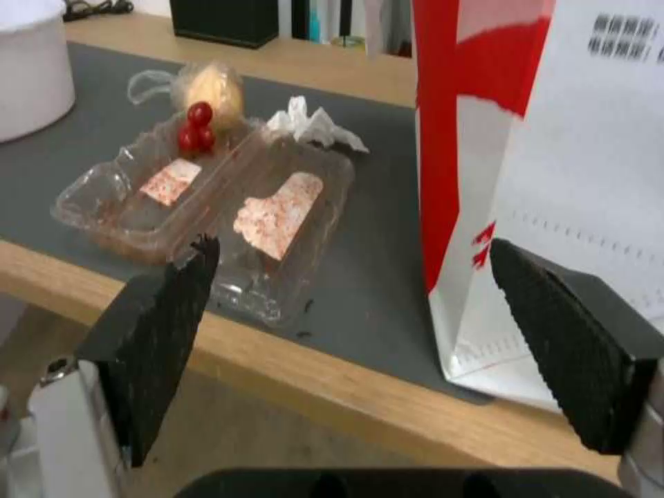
(1) What's the distance from my viewpoint to the spot at pixel [550, 332]? No need to be exact. Use a full sentence.
Solution: The spot at pixel [550, 332] is at a depth of 94 millimetres.
(2) Depth of the spot at pixel [606, 413] from the viewer? No need to be exact. Use a full sentence.
Solution: From the lens, the spot at pixel [606, 413] is about 75 millimetres away.
(3) Check whether the distance from the camera to the spot at pixel [441, 351] exceeds 90 millimetres. Yes or no?
Solution: yes
(4) Can you tell if the spot at pixel [202, 81] is more than 900 millimetres away from the camera? Yes or no?
Solution: no
(5) Give me the range from the camera to the spot at pixel [106, 26]. No need to be exact. Use a full sentence.
Solution: The spot at pixel [106, 26] sits 766 millimetres from the camera.
